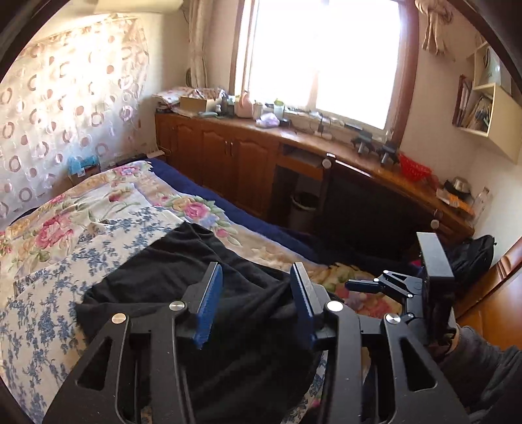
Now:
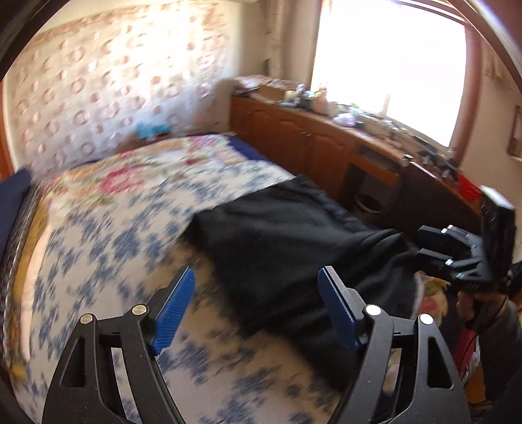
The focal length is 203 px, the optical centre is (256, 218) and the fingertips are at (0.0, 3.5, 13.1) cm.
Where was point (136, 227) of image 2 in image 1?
[49, 310]
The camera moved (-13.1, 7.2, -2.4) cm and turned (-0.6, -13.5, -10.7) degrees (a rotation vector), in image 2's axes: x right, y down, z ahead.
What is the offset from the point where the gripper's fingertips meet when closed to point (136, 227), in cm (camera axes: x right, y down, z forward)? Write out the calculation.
Match in image 1: (49, 310)
Lens distortion: too large to triangulate
Depth by eye ≈ 26.7 cm
Right of the camera ≈ -18.3 cm
Down from the camera ≈ 1.3 cm
Offset = (right, down, depth) - fingertips = (-18.3, 1.3, 26.7) - (0.0, 3.5, 13.1) = (-18.3, -2.2, 13.6) cm
Between the fingers? no
